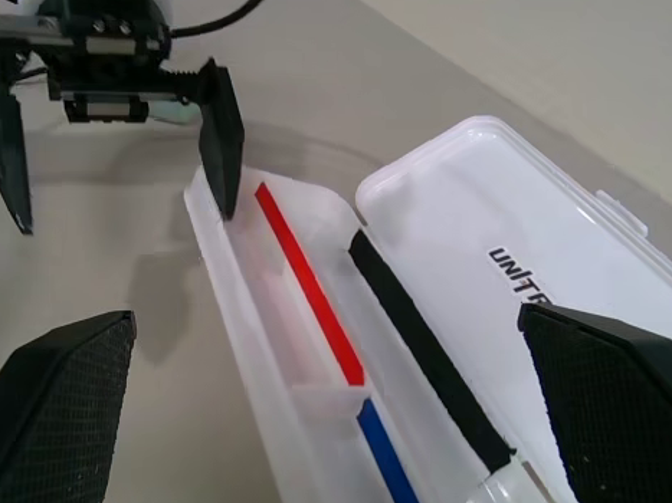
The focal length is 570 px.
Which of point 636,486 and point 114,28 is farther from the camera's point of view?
point 114,28

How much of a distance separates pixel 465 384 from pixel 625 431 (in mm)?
159

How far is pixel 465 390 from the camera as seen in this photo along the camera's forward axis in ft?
0.750

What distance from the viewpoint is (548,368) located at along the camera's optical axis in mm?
95

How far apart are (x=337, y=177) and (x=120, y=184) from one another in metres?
0.132

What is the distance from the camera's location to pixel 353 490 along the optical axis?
7.85 inches

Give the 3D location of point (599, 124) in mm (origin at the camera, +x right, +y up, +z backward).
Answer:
(190, 92, -433)

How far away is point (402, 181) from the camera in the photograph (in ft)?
0.973

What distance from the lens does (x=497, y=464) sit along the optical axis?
0.207 m

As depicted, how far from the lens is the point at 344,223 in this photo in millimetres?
306

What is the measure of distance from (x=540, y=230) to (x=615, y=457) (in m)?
0.185

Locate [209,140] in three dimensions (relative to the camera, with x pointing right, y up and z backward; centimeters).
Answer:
(-5.8, 5.1, -25.8)

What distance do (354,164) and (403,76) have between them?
0.144 meters

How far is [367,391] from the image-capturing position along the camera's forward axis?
229 millimetres

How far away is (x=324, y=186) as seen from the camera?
1.136 feet

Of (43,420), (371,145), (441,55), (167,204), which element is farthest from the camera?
(441,55)

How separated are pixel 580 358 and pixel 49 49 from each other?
0.229 m

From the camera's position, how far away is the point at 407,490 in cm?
20.1

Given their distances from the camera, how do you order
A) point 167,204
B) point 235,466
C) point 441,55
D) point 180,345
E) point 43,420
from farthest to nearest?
point 441,55 → point 167,204 → point 180,345 → point 235,466 → point 43,420

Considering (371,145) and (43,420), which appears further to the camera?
(371,145)

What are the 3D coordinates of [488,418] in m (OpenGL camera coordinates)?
(0.058, -0.064, -0.218)

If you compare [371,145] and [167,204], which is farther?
[371,145]

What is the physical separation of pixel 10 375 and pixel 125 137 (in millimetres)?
334
